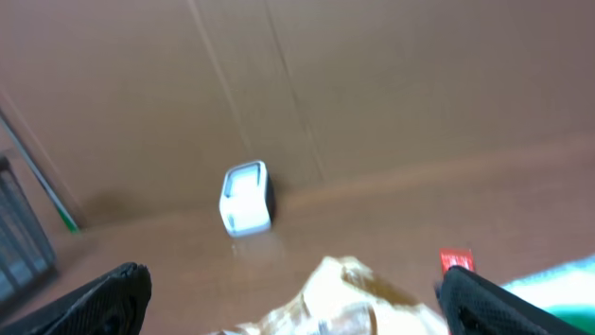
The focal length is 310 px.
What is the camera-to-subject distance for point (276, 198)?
2.227 ft

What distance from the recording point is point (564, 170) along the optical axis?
439 millimetres

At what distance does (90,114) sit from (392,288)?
0.80 m

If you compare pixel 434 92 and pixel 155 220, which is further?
pixel 155 220

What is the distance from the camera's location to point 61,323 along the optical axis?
0.06 meters

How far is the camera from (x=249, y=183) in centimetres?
59.8

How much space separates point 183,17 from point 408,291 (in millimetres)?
605

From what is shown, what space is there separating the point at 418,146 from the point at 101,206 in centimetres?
88.3

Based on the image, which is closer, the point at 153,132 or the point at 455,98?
the point at 455,98

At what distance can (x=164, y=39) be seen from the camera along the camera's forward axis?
0.62m

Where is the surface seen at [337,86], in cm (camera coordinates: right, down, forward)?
(7.5, -15.2, 57.6)

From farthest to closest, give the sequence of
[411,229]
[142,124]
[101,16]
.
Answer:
[142,124] > [101,16] > [411,229]

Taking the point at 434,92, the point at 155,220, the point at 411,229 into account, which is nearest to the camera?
the point at 411,229

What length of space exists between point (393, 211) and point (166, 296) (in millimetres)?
380

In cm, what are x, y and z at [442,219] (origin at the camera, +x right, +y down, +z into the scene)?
(20.3, 7.2, 43.0)

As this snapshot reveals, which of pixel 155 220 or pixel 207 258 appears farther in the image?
pixel 155 220

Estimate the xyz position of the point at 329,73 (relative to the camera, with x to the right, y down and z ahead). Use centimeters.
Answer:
(6.0, -17.5, 57.0)

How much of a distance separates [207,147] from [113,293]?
2.149 ft

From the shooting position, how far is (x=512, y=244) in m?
0.35

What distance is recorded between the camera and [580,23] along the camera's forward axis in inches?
17.78

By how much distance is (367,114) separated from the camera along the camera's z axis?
0.58 m

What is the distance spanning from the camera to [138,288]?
3.56 inches

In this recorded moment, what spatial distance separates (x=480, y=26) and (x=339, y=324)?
0.49 meters
